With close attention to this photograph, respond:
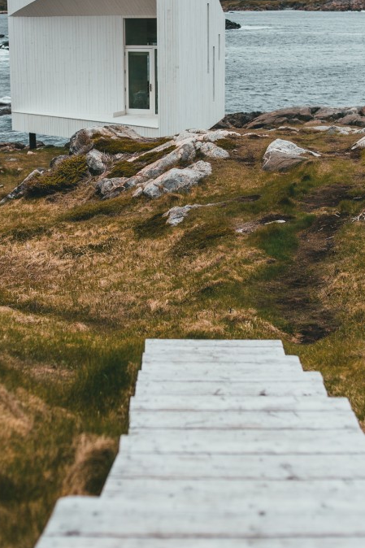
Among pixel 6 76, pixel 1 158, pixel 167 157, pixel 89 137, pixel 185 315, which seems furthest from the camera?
pixel 6 76

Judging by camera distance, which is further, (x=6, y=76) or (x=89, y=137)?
(x=6, y=76)

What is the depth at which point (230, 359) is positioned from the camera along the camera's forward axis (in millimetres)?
7984

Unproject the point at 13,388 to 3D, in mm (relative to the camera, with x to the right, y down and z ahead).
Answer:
(-1836, 1234, 7633)

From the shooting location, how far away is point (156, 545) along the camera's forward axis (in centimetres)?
362

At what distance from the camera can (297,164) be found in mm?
19527

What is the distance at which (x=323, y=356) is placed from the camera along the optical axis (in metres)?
10.3

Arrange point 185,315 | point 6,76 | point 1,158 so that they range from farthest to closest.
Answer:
point 6,76 → point 1,158 → point 185,315

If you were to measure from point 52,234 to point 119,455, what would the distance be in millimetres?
12505

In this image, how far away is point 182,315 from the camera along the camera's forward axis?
1206 centimetres

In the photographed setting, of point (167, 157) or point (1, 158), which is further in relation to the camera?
point (1, 158)

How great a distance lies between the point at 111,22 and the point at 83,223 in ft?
43.9

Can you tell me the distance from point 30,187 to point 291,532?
714 inches

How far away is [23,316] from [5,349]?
88.7 inches

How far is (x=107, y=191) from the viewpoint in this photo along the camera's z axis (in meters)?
19.7

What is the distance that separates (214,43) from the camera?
1222 inches

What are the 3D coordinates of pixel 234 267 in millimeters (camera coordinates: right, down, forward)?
(993, -132, 13694)

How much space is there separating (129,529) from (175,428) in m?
1.90

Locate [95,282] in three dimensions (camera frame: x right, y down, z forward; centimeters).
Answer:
(-173, 16, 1391)

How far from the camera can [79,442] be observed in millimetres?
6193

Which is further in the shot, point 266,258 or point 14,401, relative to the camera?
point 266,258

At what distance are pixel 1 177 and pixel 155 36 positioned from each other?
8.52 metres

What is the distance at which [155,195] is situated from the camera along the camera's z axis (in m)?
18.4
